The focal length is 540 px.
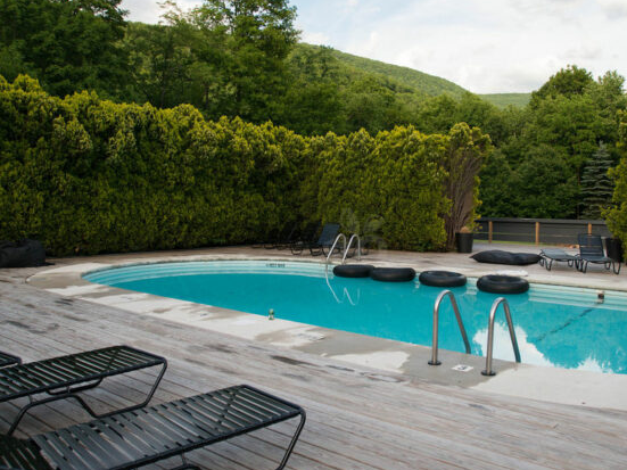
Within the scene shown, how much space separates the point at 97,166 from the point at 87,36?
495 inches

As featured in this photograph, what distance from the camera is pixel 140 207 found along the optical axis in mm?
13610

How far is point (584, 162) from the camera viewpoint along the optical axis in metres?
30.4

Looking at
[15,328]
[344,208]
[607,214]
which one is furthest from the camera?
[344,208]

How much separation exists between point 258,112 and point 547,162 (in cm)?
1565

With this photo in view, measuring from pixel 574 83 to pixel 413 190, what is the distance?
30124 millimetres

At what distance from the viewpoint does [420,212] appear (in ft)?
45.4

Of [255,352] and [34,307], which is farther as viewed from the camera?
[34,307]

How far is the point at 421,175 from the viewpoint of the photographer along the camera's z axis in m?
13.7

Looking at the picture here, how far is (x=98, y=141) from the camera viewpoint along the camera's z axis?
1282 centimetres

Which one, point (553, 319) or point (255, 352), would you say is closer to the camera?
point (255, 352)

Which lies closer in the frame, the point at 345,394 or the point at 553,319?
the point at 345,394

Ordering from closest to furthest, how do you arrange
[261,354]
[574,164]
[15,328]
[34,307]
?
[261,354] → [15,328] → [34,307] → [574,164]

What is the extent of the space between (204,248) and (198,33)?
17700 mm

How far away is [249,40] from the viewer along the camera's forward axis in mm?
29366

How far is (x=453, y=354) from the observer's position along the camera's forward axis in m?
4.60

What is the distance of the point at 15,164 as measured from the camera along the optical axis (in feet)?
38.6

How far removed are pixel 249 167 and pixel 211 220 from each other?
180 cm

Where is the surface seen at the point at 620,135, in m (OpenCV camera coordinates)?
(6.54, -2.11, 11.04)

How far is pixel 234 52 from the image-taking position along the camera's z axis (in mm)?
28934

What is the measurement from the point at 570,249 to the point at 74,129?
1244 cm

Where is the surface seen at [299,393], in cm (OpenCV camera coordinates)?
(-8, 107, 368)

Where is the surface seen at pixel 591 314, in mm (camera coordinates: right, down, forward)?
(4231, 1211, 7921)
